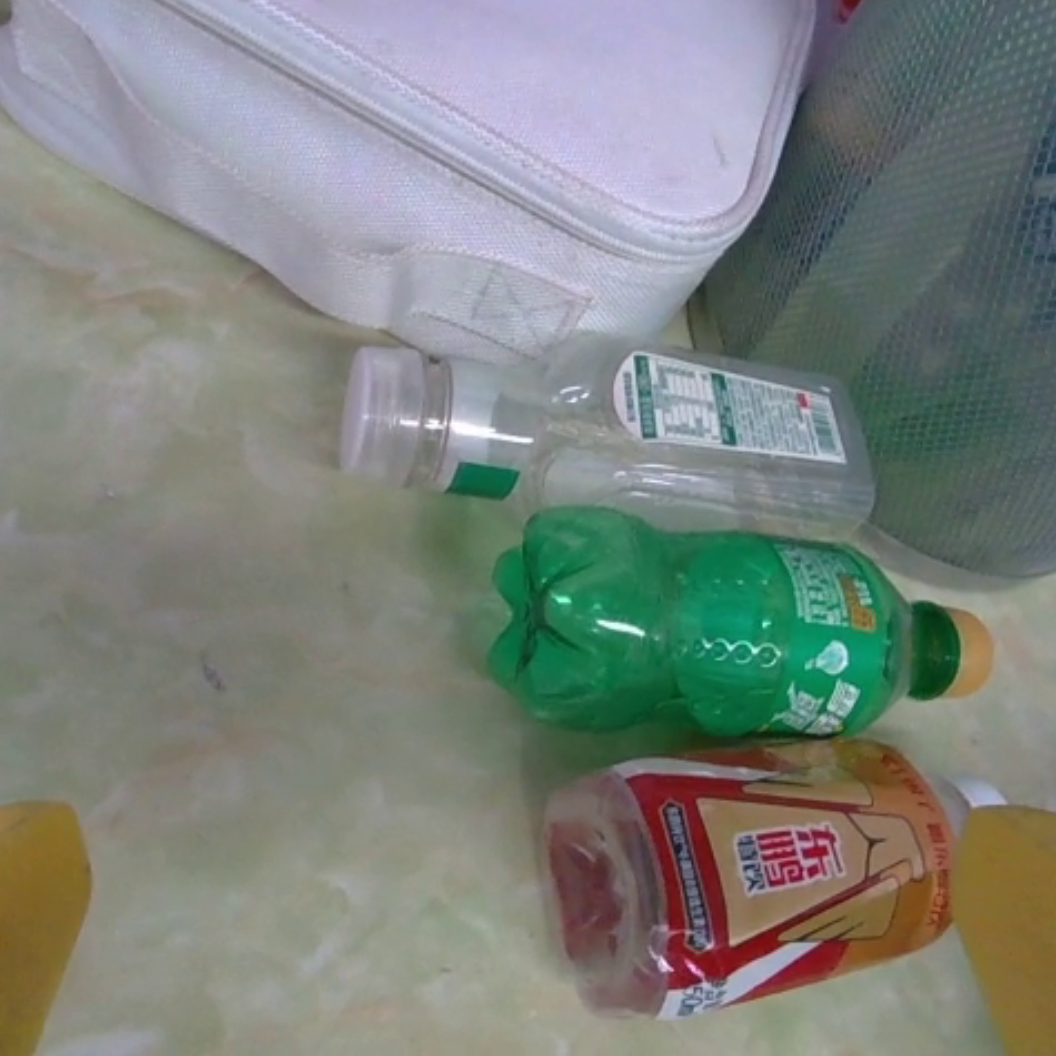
Looking at the picture, would you say the white case seen at column 479, row 172 is left or right of the green bottle seen at column 732, row 632?
=> Left
Is the green bottle seen at column 732, row 632 wider than 3 inches across? Yes or no?
=> No
To drag the white case seen at column 479, row 172 across to the green bottle seen at column 732, row 632, does it go up or down in the image?
=> Down
